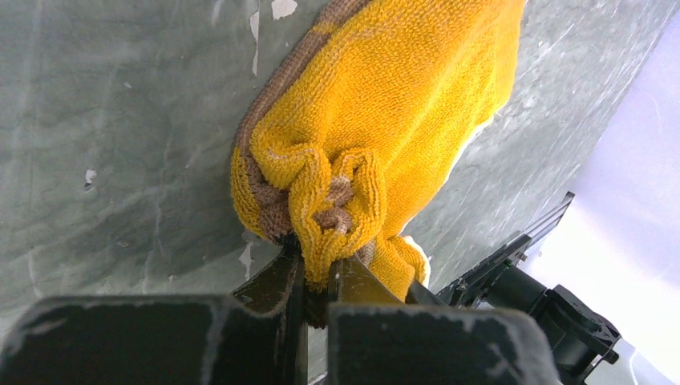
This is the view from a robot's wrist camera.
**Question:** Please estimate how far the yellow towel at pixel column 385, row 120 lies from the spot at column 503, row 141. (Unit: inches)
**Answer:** Approximately 7.1 inches.

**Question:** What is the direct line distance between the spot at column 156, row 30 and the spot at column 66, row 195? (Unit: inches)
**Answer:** Approximately 2.0 inches.

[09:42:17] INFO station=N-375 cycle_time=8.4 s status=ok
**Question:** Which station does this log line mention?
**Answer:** The log line mentions station N-375.

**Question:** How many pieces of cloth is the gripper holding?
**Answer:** Just one

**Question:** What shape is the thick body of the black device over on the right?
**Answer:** Cylindrical

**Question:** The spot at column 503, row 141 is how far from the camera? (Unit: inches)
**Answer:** Approximately 10.8 inches.

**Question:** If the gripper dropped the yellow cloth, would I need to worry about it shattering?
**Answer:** No

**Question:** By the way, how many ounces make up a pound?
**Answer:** There are 16 ounces in a pound.

